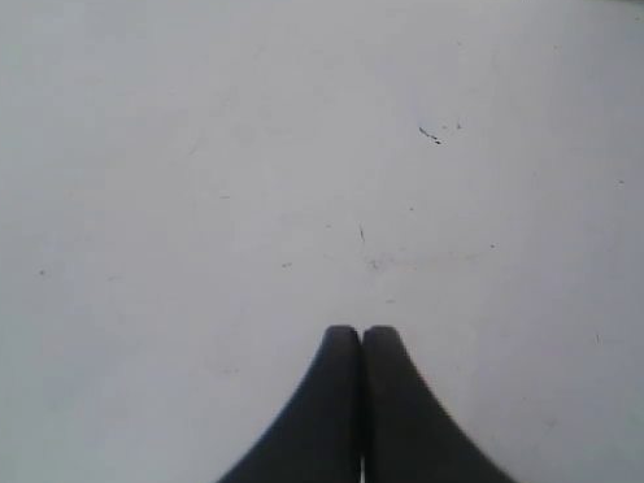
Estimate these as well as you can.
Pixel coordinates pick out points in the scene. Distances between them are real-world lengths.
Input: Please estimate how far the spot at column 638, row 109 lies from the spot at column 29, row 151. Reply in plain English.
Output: approx 12.7 inches
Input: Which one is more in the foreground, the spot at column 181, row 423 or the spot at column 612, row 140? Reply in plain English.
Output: That would be the spot at column 181, row 423.
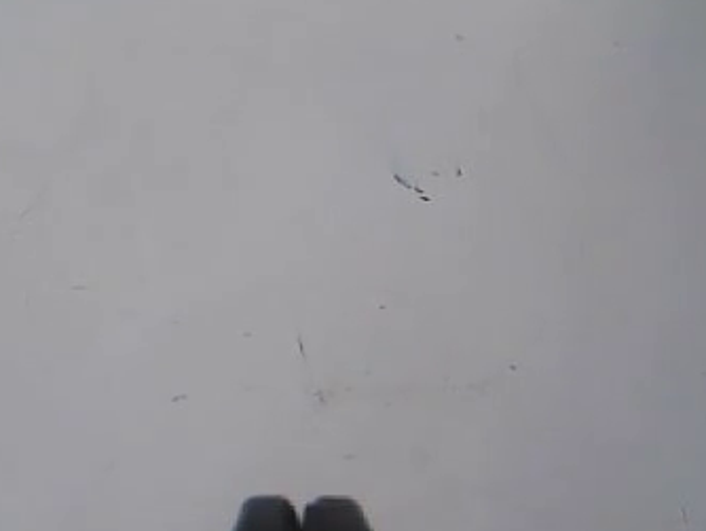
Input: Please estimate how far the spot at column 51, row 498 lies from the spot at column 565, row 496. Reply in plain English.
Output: approx 5.0 inches
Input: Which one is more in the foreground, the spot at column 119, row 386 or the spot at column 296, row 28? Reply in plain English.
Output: That would be the spot at column 119, row 386.
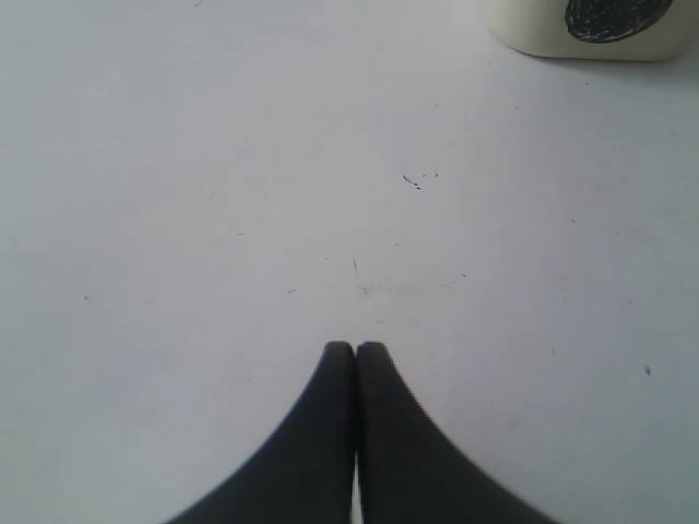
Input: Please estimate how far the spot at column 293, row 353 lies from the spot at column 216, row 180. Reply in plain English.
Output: approx 5.3 inches
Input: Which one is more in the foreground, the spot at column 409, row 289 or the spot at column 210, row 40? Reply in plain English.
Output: That would be the spot at column 409, row 289.
